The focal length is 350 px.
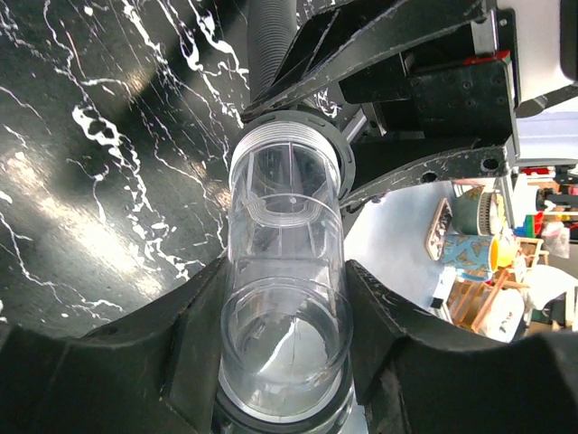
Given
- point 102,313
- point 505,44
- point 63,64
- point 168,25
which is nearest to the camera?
point 505,44

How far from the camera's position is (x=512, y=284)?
9.430 feet

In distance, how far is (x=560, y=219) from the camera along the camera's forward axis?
4082mm

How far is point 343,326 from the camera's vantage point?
11.4 cm

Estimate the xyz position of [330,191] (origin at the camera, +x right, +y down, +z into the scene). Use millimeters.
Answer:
(18, -13, 155)

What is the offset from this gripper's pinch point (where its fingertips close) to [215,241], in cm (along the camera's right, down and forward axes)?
(-8.3, 0.5, 25.1)

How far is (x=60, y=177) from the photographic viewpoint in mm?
286

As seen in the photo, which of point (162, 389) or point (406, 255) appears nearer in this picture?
point (162, 389)

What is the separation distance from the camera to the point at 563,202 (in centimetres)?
128.7

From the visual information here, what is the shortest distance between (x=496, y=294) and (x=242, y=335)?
2.830m

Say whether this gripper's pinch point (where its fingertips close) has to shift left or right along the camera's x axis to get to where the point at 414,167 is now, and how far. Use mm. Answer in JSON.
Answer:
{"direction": "right", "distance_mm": 73}

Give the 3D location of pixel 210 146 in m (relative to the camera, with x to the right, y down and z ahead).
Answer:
(-0.088, -0.081, 0.390)

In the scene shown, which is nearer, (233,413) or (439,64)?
(233,413)

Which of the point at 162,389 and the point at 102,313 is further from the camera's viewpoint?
the point at 102,313

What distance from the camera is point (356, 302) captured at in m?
0.111

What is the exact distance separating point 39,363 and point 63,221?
0.983 ft

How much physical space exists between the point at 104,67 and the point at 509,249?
3.477m

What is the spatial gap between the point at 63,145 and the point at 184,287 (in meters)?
0.252

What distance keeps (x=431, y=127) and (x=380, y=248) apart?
18.96 inches

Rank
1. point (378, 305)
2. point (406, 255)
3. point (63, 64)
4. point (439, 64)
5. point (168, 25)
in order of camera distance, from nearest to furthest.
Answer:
point (378, 305) < point (439, 64) < point (63, 64) < point (168, 25) < point (406, 255)

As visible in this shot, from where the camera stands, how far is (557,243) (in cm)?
402.9

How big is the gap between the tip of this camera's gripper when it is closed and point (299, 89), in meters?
0.089

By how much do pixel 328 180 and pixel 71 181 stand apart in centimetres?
24.2

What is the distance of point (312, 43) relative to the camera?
0.657ft

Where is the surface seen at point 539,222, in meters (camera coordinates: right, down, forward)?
(2.657, 0.027, 3.713)

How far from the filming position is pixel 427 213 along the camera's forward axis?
2.700 ft

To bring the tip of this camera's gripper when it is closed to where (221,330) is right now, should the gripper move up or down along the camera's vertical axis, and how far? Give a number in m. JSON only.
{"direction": "down", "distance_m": 0.018}
